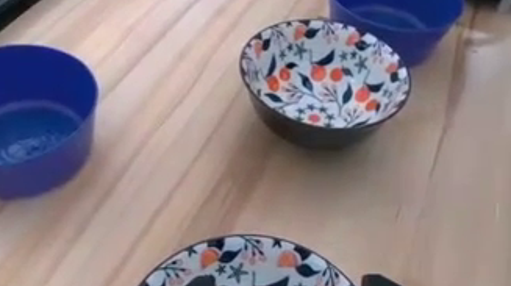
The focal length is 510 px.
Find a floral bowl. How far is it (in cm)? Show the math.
Position in the image: (324, 77)
Edges: (246, 84), (410, 84)
Size in pixels = 410 - 246 = 164 px
True size: about 11.6 cm
Distance from the camera = focal length * true size / size in pixels = 510 * 11.6 / 164 = 36.1 cm
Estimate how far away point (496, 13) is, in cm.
51.2
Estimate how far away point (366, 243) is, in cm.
33.2
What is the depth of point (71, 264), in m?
0.31
